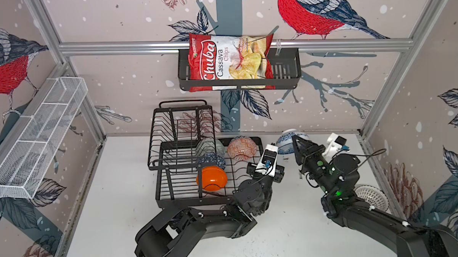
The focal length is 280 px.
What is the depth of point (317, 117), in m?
1.25
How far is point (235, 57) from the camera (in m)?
0.90
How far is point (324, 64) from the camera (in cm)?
105.3
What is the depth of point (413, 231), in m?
0.49
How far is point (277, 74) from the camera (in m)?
0.97
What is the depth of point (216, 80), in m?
0.91
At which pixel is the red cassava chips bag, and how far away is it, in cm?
(211, 57), 90.5 cm
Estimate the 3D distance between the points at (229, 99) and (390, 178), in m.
0.73
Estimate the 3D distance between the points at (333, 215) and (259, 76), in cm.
49.1
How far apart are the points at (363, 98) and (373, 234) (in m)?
0.77
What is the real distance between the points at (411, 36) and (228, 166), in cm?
78.1
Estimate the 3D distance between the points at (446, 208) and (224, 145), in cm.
74.2
